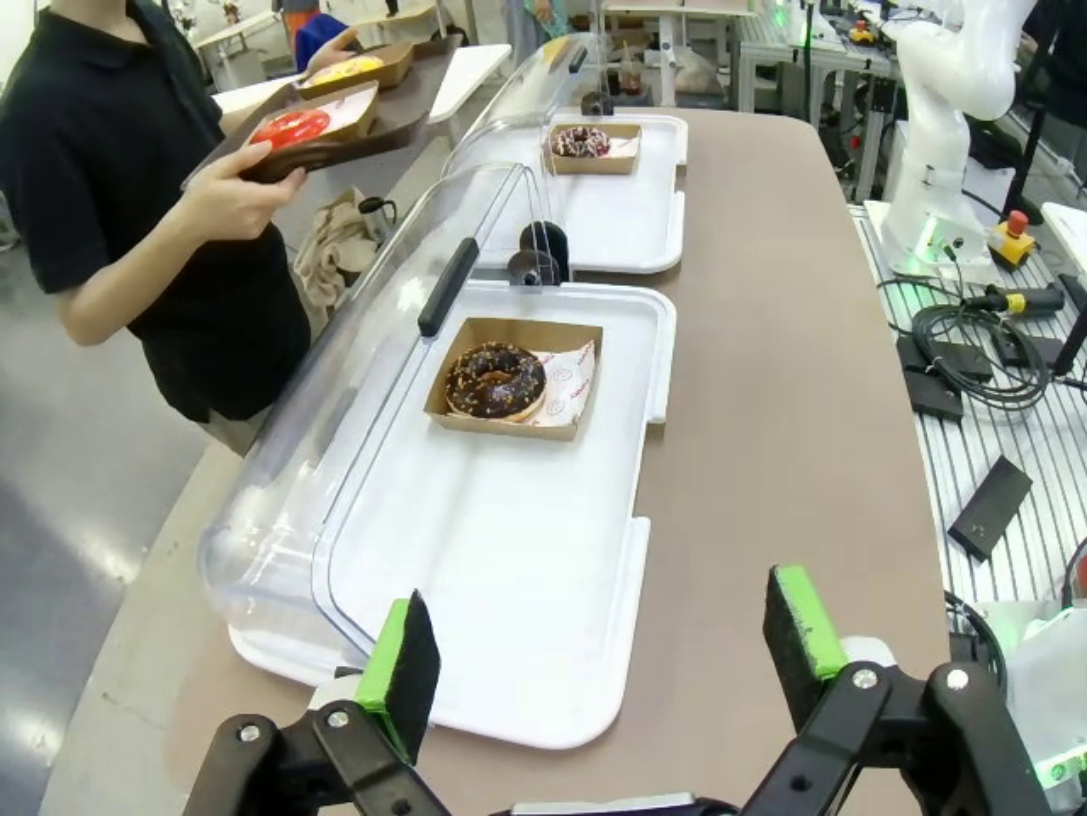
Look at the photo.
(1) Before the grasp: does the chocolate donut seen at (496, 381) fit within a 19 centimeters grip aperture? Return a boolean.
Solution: true
